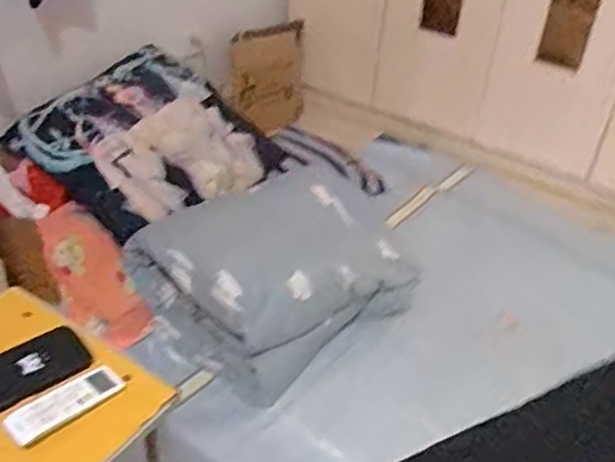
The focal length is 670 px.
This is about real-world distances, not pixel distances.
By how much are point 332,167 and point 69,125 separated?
0.792 metres

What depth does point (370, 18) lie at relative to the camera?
234.2cm

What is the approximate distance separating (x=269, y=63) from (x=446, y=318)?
1.195 metres

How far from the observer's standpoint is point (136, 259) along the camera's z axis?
1604 millimetres

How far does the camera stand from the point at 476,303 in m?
2.609

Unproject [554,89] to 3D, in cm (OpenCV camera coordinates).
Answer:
(80.3, -45.8, 217.6)

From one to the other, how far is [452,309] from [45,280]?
5.278 ft

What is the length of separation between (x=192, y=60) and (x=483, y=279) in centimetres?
135.6

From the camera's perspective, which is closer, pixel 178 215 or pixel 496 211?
pixel 178 215

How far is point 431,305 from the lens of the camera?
8.733 ft

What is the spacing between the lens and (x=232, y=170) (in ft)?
6.054

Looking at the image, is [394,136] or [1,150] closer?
[1,150]

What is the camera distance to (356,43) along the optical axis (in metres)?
2.418

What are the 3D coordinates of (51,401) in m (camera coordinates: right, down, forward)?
(-0.322, 0.214, 0.842)

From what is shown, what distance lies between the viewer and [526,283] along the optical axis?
8.300 feet

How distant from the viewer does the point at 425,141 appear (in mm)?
2527

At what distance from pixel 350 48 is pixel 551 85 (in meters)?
0.716

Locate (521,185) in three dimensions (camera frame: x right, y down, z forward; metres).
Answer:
(0.773, -0.163, 2.413)

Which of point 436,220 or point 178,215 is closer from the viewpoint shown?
point 178,215

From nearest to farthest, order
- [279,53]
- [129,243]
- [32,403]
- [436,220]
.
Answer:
[32,403] < [129,243] < [279,53] < [436,220]

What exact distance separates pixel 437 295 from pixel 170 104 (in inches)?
53.63

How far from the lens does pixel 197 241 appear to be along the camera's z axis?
5.391ft

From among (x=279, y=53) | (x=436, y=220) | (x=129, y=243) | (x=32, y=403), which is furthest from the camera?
(x=436, y=220)
